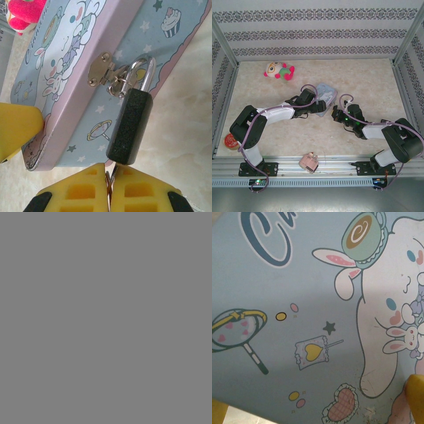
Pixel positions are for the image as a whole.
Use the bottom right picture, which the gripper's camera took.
> What is the depth value of the tin located at (289, 322)?
7.1 cm
> How far sideways must you move the gripper to be aligned with the tin located at (289, 322)?
Left: 1.2 cm
> Using the camera on my hand, how far up or down is the tin located at (289, 322) from where I point?
Up: 4.0 cm
